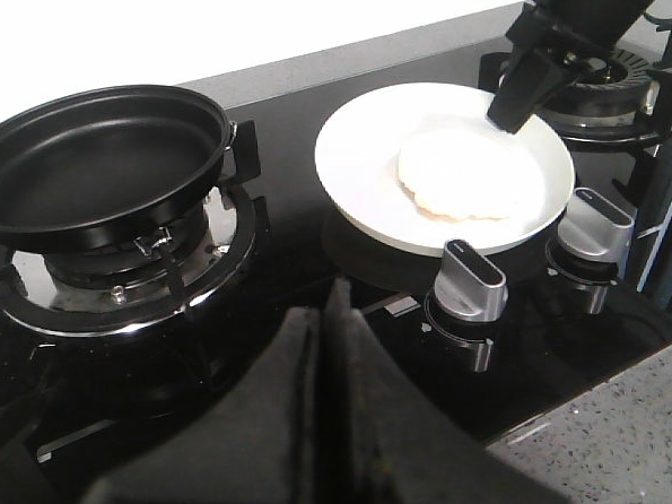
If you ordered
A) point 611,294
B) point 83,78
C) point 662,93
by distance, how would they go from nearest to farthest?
point 611,294 < point 662,93 < point 83,78

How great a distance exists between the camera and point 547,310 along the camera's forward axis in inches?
12.99

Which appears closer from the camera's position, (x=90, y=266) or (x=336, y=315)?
(x=336, y=315)

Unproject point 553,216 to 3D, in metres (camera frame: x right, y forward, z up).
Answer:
(0.138, 0.353, 0.023)

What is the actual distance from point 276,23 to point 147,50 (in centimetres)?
14.8

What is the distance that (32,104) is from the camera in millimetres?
559

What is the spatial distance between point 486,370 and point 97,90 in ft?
1.052

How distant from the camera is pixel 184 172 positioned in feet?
1.156

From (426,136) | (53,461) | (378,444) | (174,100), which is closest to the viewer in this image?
(378,444)

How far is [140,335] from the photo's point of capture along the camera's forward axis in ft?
1.077

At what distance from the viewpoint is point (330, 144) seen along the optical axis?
40.3cm

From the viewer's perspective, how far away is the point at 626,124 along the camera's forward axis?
47.1 centimetres

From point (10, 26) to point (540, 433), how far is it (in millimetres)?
554

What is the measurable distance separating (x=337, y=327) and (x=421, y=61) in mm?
575

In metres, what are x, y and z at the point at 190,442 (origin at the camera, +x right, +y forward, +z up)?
(-0.017, 0.067, -0.023)

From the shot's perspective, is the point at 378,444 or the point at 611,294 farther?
the point at 611,294

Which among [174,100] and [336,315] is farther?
[174,100]

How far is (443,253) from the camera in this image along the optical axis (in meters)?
0.319

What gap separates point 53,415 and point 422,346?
20.0 cm

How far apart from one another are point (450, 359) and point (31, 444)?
0.720 ft

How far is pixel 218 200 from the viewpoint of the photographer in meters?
0.412

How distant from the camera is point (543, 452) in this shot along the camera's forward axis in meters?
0.270

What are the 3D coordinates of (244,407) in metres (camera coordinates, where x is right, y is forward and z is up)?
(-0.013, 0.079, -0.022)
